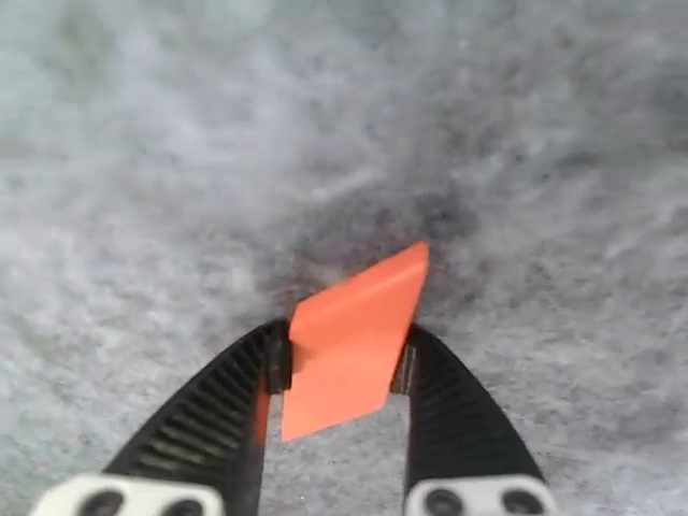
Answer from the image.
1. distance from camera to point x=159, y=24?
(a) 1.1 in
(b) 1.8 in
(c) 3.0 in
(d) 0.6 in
c
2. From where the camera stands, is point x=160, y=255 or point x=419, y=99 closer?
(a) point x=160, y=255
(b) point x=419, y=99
b
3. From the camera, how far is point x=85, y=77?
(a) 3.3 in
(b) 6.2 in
a
